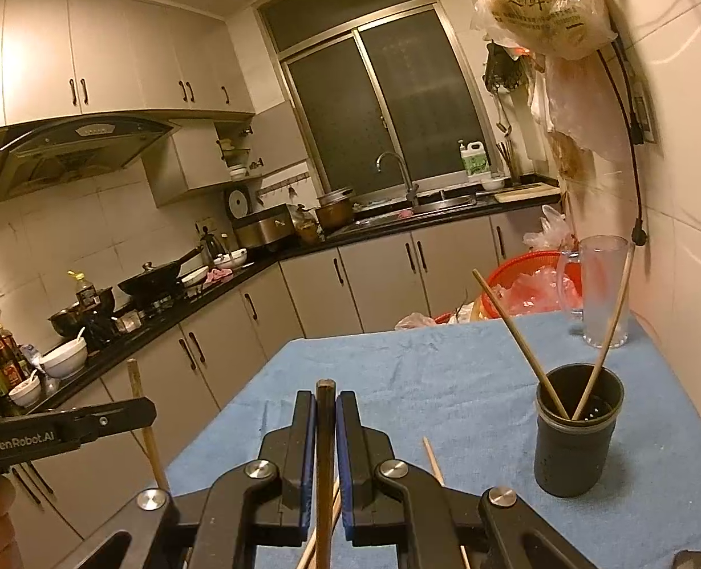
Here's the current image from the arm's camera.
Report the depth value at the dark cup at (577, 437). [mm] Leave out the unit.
210
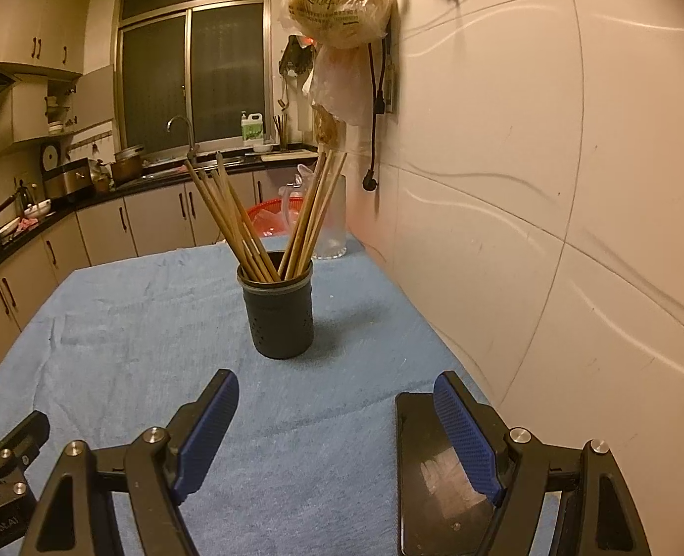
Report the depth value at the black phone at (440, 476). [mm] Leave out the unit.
195
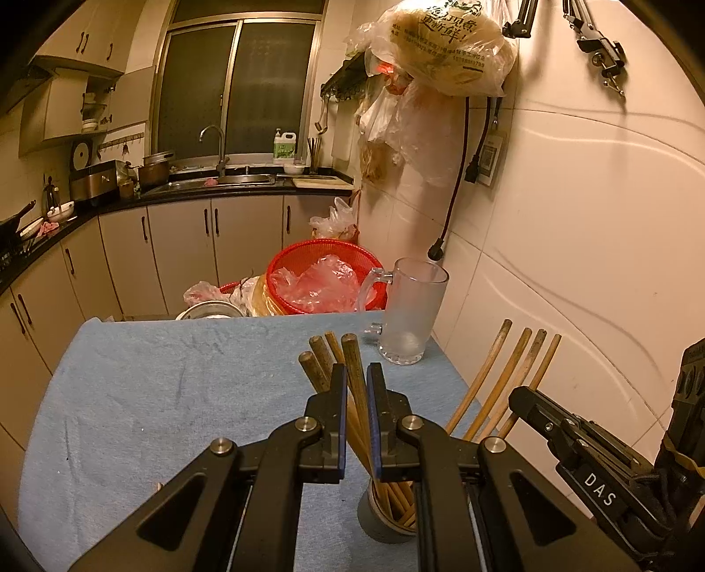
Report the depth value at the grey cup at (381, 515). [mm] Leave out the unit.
147
